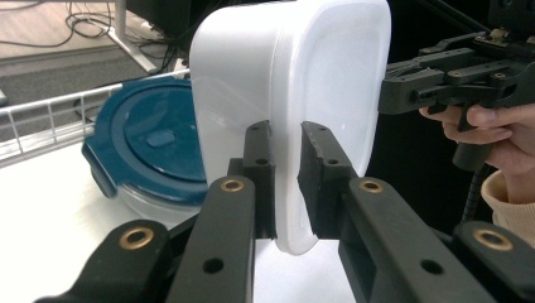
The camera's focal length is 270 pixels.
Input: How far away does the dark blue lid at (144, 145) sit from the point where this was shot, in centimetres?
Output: about 21.3 centimetres
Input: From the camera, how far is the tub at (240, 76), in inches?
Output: about 5.0 inches
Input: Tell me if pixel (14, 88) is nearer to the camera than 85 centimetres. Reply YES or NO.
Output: NO
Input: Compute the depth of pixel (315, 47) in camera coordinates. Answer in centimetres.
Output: about 12.7 centimetres
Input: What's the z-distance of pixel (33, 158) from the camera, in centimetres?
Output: about 24.3 centimetres
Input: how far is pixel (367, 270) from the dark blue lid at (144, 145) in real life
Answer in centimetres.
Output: about 19.3 centimetres
